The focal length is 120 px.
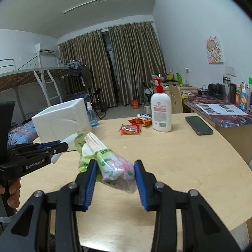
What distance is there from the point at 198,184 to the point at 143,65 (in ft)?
11.77

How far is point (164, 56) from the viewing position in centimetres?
289.5

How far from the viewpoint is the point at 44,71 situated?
65.01 inches

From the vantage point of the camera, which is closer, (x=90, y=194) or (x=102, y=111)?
(x=90, y=194)

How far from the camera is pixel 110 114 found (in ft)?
10.32

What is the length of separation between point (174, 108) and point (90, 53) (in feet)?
11.01

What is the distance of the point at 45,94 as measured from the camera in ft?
4.96

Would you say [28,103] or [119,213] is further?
[28,103]

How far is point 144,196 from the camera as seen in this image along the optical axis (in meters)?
0.07

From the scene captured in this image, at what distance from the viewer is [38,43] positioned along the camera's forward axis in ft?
6.52

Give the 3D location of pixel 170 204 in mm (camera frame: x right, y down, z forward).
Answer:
(27, 45, 55)

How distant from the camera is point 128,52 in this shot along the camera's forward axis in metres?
3.06

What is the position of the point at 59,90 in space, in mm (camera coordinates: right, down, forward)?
(-2111, -1171, 3323)

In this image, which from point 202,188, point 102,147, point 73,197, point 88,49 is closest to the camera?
point 73,197

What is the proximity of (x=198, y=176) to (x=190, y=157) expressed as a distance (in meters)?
0.07

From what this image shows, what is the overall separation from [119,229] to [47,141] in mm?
374

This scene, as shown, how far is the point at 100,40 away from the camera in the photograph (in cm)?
295.0
